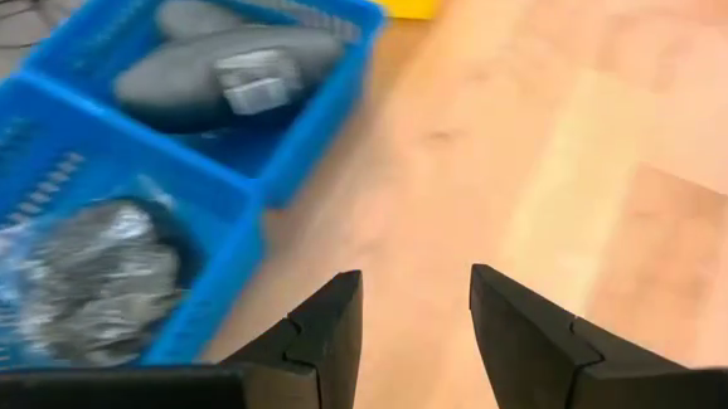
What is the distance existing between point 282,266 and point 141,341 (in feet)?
0.233

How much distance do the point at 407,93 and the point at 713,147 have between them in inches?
6.65

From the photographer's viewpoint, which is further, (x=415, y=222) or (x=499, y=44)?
(x=499, y=44)

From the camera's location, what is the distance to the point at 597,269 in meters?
0.192

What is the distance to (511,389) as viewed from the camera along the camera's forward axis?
0.079 meters

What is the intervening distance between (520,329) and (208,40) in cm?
18.5

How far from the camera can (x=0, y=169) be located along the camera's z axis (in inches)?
8.13

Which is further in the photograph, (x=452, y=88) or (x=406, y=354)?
(x=452, y=88)

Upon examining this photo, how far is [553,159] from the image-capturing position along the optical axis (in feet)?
0.717

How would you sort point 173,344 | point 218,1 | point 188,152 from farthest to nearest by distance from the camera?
1. point 218,1
2. point 188,152
3. point 173,344

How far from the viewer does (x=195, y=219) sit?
22.0cm

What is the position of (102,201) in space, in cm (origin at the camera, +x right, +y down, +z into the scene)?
(-14.0, -0.1, 22.2)

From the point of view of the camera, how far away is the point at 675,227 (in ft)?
0.644

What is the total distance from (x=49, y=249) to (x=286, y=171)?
0.129 metres

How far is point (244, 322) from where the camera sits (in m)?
0.200

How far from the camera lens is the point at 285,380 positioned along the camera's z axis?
4.7 centimetres

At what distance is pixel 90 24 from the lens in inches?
8.68

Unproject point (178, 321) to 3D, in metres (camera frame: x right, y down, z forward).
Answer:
(-0.065, 0.041, 0.144)

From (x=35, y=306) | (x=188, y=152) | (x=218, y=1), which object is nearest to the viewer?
(x=188, y=152)

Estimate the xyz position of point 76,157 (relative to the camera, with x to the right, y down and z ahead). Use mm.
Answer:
(-162, -26, 232)

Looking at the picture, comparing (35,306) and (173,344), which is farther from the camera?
(35,306)

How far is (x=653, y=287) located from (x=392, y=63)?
188mm

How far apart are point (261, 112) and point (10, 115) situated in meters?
0.121
